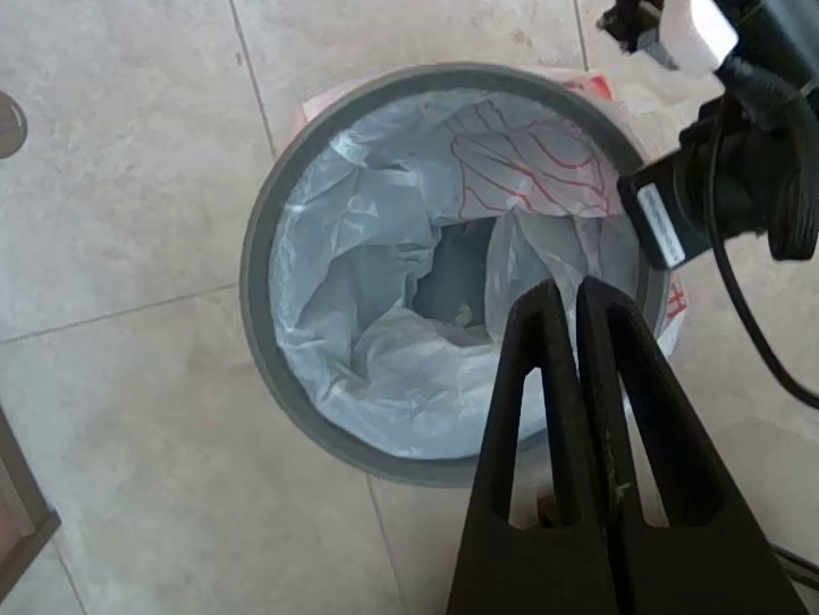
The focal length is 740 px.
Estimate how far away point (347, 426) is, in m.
0.463
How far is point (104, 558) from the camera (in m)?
0.732
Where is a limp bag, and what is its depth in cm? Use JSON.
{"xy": [450, 204], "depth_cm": 54.7}
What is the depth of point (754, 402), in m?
0.833
